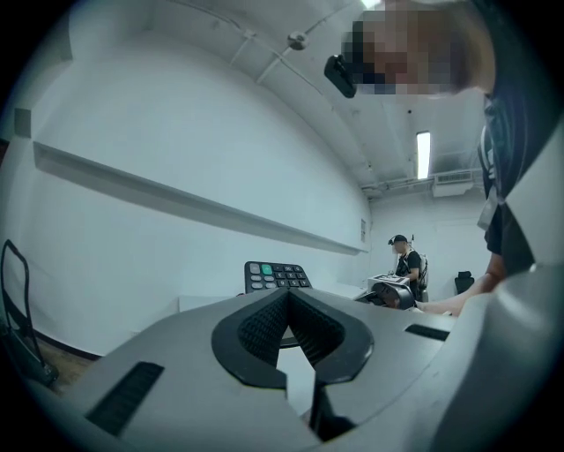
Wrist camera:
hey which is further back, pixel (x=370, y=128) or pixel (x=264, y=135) Pixel (x=370, y=128).
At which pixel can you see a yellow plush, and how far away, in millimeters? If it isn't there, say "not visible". not visible
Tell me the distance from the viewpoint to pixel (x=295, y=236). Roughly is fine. 1467 millimetres.
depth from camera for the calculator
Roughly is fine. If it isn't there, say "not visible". 198 millimetres.
